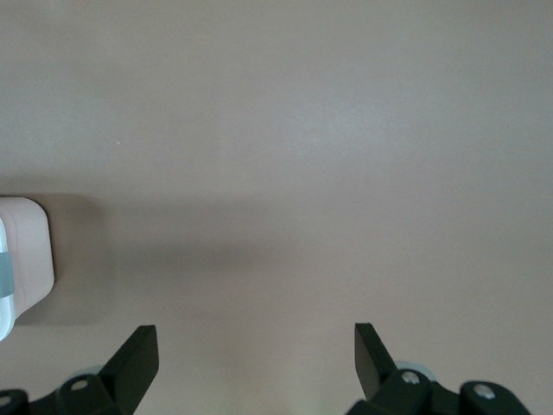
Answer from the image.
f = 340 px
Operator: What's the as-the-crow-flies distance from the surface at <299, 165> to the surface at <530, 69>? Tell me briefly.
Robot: The surface at <299, 165> and the surface at <530, 69> are 420 mm apart.
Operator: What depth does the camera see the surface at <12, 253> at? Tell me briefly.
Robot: The depth of the surface at <12, 253> is 501 mm.
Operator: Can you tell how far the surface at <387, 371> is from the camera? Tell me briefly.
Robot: The distance between the lens and the surface at <387, 371> is 114 mm.
